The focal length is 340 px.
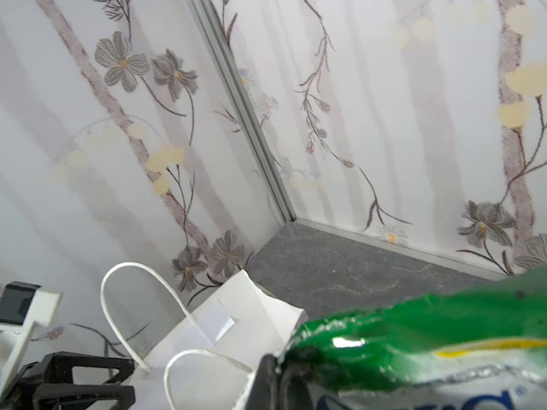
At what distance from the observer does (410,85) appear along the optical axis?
1.737ft

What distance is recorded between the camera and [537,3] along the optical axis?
1.216ft

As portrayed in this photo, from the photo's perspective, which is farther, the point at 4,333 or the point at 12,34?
the point at 12,34

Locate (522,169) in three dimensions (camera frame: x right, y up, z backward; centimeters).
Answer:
(36.6, 5.0, -49.0)

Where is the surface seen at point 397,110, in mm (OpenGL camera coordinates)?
(214, 154, -573)

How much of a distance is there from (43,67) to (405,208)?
27.67 inches

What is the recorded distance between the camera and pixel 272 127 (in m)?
0.811

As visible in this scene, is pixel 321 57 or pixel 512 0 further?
pixel 321 57

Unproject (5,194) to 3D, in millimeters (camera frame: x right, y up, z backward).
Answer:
(-437, 18, -560)

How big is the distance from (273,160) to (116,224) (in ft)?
1.321

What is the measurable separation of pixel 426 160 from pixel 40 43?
683mm

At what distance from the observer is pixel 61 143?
0.598 meters

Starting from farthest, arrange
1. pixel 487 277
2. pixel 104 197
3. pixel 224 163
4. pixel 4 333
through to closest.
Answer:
pixel 224 163
pixel 104 197
pixel 487 277
pixel 4 333

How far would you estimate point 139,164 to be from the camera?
2.273 feet

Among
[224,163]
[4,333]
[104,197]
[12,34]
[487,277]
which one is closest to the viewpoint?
[4,333]

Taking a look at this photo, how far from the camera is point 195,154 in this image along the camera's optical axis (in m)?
0.772

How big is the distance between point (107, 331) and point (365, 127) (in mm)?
640

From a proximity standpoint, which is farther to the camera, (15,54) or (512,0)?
(15,54)

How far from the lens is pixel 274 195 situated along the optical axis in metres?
0.937

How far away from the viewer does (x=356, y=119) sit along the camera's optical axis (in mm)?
642

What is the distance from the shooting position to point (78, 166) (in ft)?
2.040

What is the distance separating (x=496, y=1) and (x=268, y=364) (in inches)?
19.28

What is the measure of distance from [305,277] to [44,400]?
20.97 inches
